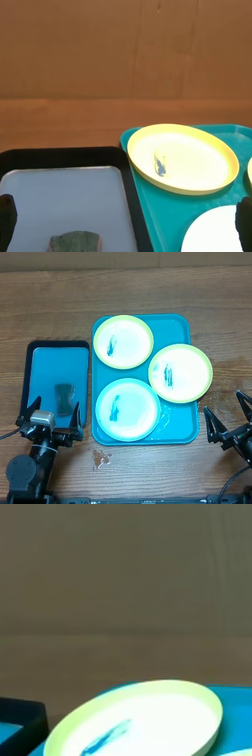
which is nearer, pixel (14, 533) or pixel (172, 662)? Pixel (172, 662).
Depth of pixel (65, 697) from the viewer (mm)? 618 mm.
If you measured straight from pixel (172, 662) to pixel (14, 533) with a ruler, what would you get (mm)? 430 mm.
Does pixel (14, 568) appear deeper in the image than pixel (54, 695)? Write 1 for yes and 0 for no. 1
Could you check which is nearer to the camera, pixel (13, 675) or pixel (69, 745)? Pixel (69, 745).
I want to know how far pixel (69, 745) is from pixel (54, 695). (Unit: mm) 162 mm.
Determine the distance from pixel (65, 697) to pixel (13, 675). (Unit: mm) 163 mm.
